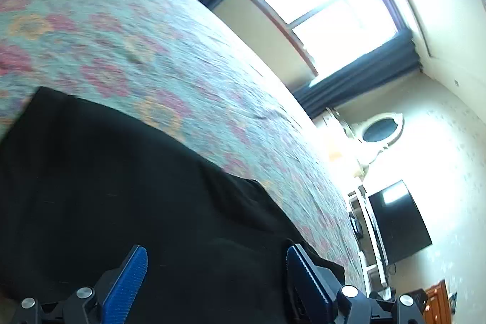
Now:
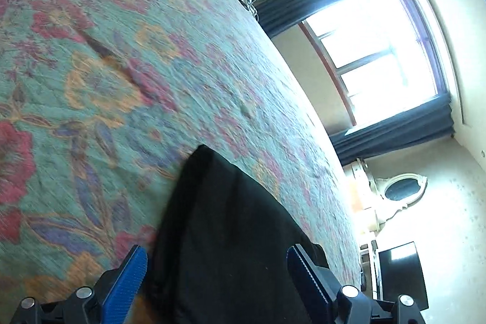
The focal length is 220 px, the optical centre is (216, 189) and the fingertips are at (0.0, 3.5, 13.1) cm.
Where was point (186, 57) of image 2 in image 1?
[60, 29]
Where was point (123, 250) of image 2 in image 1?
out of view
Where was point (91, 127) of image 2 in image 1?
out of view
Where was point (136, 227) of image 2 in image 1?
out of view
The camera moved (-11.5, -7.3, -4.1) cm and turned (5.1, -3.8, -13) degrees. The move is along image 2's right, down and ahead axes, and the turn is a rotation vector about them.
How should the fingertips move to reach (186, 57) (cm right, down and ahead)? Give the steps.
Same point in image 1: (60, 29)
Lens distortion: too large to triangulate
Depth ≈ 26.1 cm
Right of the camera ≈ -4.1 cm
Down from the camera ≈ -18.2 cm
From the fingertips = (right, down, depth) - fingertips = (-4.1, -18.2, 26.1) - (0.0, 3.5, 13.1) = (-4.1, -21.7, 13.0) cm
If I closed now, would that point be between the fingertips? no
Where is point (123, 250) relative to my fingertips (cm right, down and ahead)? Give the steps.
Same point in image 1: out of view, so can't triangulate
Depth ≈ 11.9 cm
Right of the camera ≈ -5.5 cm
Down from the camera ≈ 3.6 cm
From the fingertips = (right, down, depth) - fingertips = (-5.5, 3.6, 11.9) - (0.0, 3.5, 13.1) = (-5.5, 0.1, -1.2) cm
If I closed now, would that point be between the fingertips? no
